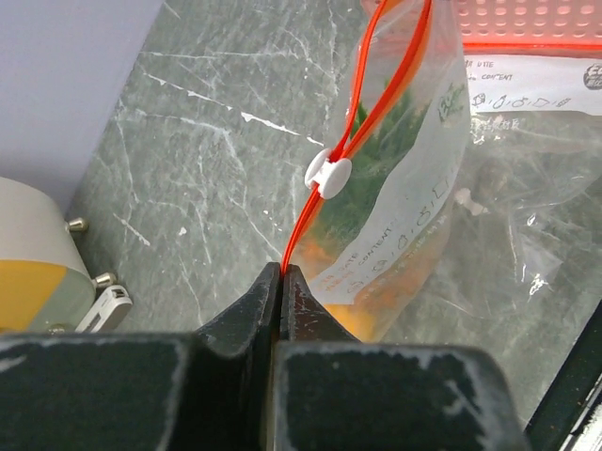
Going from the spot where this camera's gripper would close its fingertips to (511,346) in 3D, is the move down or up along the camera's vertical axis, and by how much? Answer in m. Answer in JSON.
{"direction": "down", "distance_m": 0.081}

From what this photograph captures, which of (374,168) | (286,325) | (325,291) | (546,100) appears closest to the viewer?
(286,325)

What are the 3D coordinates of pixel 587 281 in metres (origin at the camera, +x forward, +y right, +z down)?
(0.292, 0.231, 0.043)

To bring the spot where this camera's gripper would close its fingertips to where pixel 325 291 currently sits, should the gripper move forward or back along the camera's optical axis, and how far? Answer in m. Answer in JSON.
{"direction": "forward", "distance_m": 0.023}

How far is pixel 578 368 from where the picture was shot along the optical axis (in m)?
0.29

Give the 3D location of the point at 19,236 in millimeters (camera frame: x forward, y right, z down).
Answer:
(437, -337, 10)

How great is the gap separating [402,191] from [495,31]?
0.879 feet

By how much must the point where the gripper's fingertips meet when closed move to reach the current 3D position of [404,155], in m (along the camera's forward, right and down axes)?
(0.003, 0.042, -0.049)

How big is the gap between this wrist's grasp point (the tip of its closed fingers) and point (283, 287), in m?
0.03

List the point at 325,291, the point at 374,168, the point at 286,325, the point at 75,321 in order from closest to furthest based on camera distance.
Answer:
the point at 286,325
the point at 374,168
the point at 325,291
the point at 75,321

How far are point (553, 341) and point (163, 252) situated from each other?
0.46 meters

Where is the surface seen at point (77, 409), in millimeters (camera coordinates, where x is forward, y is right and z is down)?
(30, -19, 15)

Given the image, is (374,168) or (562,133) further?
(562,133)

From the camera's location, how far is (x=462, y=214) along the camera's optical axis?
0.34 meters

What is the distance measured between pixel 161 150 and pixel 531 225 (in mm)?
486

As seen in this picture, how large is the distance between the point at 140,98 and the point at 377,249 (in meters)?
0.56

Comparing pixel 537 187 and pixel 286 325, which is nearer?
pixel 286 325

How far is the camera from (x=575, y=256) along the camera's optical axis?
29.8cm

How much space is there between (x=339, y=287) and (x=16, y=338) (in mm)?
151

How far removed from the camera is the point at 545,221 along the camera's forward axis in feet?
1.02

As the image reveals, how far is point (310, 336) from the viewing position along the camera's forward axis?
78 mm

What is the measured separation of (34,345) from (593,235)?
0.37 metres

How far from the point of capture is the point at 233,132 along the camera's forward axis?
1.609 feet

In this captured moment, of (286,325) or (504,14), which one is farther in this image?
(504,14)

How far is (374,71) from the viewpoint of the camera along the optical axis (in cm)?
13.2

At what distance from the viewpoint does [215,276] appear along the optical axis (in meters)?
0.47

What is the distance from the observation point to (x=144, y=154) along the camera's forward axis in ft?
1.87
